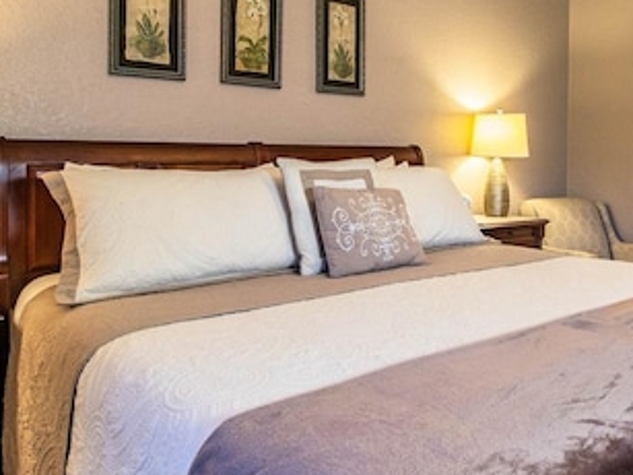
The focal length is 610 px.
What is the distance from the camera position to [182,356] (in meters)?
1.31

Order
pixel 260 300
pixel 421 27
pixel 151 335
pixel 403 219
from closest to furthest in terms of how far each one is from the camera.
pixel 151 335, pixel 260 300, pixel 403 219, pixel 421 27

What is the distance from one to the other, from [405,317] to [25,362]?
1113 millimetres

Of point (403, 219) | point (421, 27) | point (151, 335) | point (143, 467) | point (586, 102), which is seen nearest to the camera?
point (143, 467)

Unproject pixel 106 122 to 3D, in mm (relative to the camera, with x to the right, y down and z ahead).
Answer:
(-825, -468, 2547)

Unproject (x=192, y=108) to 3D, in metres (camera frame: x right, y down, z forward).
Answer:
(-0.53, -0.57, 2.73)

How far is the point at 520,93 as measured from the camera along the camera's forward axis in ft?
13.2

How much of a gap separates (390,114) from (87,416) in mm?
2390

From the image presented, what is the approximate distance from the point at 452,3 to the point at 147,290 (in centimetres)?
263

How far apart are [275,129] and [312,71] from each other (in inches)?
14.5

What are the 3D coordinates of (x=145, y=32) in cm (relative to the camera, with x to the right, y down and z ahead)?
(-70, -86, 257)

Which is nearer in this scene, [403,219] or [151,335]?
[151,335]

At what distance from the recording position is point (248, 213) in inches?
84.1

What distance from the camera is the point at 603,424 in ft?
2.99

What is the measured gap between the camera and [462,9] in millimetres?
3603

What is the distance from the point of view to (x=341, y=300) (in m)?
1.73

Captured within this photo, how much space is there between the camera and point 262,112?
292 centimetres

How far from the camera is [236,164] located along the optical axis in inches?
108

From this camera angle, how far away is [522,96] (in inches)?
158

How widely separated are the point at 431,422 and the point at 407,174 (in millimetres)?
1878

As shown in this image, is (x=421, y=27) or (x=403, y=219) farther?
(x=421, y=27)

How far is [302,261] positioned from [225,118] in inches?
38.1

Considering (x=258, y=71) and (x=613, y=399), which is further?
(x=258, y=71)
